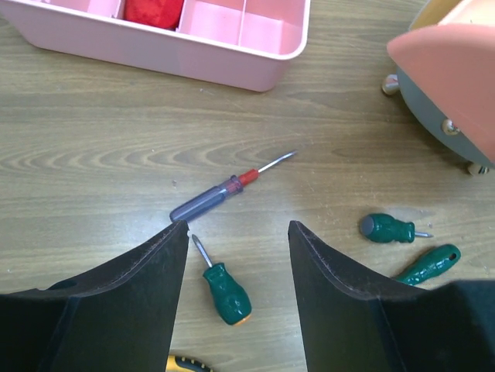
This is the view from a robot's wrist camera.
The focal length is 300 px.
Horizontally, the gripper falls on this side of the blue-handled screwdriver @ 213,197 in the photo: right
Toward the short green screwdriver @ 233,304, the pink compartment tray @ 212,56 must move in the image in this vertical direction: down.
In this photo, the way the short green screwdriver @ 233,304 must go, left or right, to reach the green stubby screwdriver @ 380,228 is right.
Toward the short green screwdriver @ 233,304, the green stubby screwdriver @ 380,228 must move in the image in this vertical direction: down.
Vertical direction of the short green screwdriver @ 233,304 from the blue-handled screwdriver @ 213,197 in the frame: down
